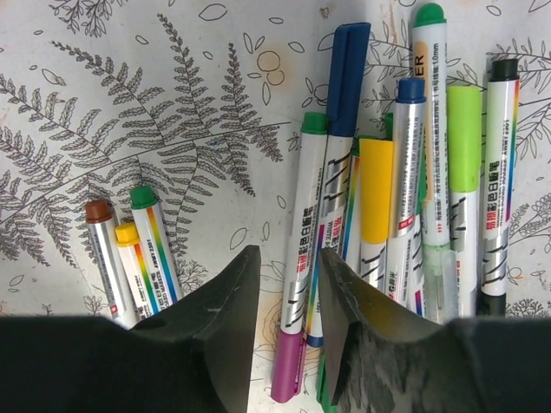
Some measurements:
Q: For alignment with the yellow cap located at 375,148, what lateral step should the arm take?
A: 1.2 in right.
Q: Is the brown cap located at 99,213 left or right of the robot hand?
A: Left.
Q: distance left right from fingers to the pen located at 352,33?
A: 0.9 in right.
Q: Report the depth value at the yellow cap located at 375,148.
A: ~5.3 in.
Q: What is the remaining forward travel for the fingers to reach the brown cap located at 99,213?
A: ~0.7 in.
